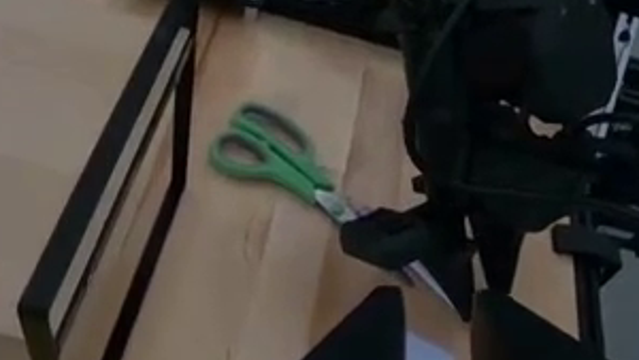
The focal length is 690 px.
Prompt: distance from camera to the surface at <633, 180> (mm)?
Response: ~703 millimetres.

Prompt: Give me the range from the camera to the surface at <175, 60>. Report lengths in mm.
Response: ~359 millimetres.

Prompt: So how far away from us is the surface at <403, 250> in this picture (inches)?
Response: ~16.0 inches.

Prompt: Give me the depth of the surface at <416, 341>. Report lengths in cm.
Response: ~46.4 centimetres.

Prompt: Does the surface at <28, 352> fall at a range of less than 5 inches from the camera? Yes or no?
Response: No.

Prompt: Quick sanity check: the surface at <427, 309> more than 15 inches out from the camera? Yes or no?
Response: Yes.

